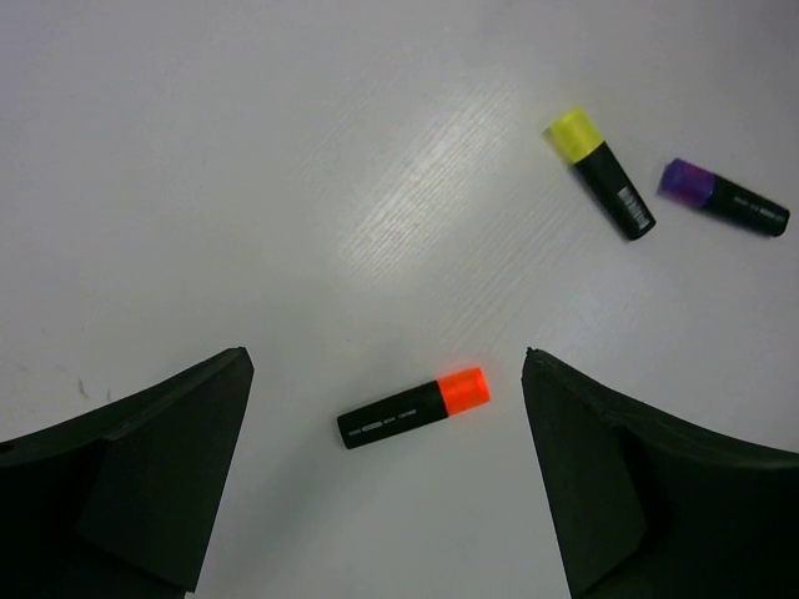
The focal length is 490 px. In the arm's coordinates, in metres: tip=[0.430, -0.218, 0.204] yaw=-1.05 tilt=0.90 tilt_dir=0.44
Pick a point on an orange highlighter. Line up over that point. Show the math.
Orange highlighter: pixel (437, 399)
Spot straight below the gripper: (364, 334)
Gap right in the image ≈ 0.049 m
Gap up in the image ≈ -0.044 m
Image right, in the arm's axes = (cos(yaw), sin(yaw)) = (cos(-1.05), sin(-1.05)) = (0.498, -0.867)
Image up, in the arm's axes = (-sin(yaw), cos(yaw)) = (0.867, 0.498)
Move = gap right * image right + gap up * image up = 0.049 * (0.498, -0.867) + (-0.044) * (0.867, 0.498) = (-0.014, -0.064) m
Target = tip + move = (0.430, -0.218) + (-0.014, -0.064) = (0.416, -0.282) m
Distance to move = sqrt((-0.014)^2 + (-0.064)^2) = 0.066 m
Lined up before moving (within 0.02 m)? 0.066 >= 0.02, so no
